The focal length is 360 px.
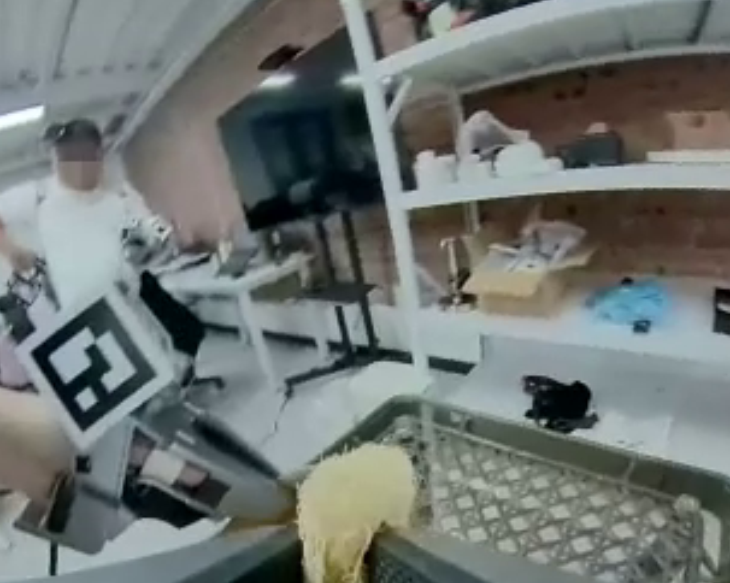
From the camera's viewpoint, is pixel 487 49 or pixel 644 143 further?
pixel 644 143

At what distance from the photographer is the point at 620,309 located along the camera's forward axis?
875 mm

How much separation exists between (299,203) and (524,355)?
48.54 inches

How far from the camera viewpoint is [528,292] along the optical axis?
932 millimetres

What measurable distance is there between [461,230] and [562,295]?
0.656m

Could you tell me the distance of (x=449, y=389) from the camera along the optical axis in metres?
1.610

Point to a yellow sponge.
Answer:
(348,521)

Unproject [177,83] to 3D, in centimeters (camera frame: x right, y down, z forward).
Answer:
(-150.2, -176.3, 262.5)

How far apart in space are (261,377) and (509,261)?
1715 mm

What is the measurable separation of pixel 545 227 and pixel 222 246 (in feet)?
7.466

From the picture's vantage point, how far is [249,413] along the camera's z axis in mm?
1851

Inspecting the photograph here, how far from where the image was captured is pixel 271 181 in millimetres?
1745

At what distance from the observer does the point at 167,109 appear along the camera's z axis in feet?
9.302

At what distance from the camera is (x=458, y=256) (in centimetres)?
117.7

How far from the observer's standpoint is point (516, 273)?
101.4cm

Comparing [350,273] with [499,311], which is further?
[350,273]

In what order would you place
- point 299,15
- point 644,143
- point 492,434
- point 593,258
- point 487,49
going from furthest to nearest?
point 299,15 → point 593,258 → point 644,143 → point 487,49 → point 492,434

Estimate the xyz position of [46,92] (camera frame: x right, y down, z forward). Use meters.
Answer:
(-2.442, -1.670, 2.141)
